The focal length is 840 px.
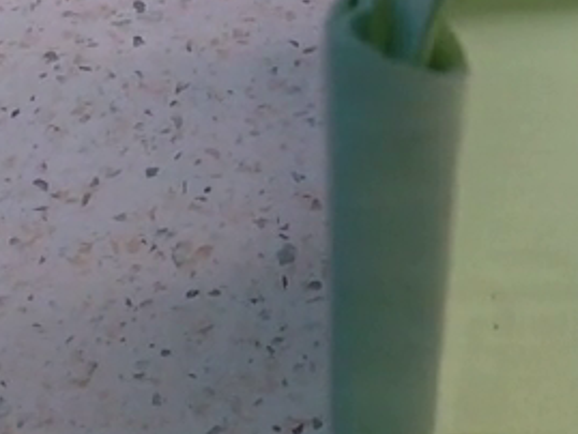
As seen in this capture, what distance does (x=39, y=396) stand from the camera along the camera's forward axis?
7.01 inches

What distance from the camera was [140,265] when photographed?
0.191 meters

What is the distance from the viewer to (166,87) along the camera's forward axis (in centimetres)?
21.4

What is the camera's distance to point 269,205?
197mm

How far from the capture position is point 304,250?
191 mm

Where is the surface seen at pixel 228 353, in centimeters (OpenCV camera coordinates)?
(-1.2, 2.9, 18.1)

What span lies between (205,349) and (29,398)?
0.037m

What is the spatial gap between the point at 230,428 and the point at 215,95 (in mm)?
84

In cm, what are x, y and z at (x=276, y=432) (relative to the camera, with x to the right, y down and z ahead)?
(-0.2, 4.4, 17.2)

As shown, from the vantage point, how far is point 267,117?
20.9 centimetres

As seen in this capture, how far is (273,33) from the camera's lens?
221mm

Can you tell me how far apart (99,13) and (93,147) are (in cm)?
4.2

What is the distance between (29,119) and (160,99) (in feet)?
0.105

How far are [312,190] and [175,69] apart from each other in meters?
0.050

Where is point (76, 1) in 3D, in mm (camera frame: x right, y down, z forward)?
(-57, -58, 229)

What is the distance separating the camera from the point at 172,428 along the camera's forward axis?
0.173 meters

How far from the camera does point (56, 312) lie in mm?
187
